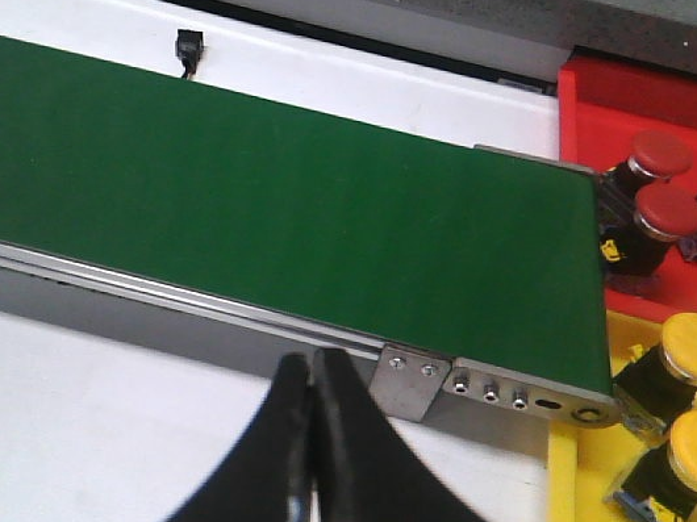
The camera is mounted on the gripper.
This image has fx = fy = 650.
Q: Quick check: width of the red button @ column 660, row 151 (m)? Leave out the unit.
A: 0.036
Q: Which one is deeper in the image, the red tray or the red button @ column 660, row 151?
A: red tray
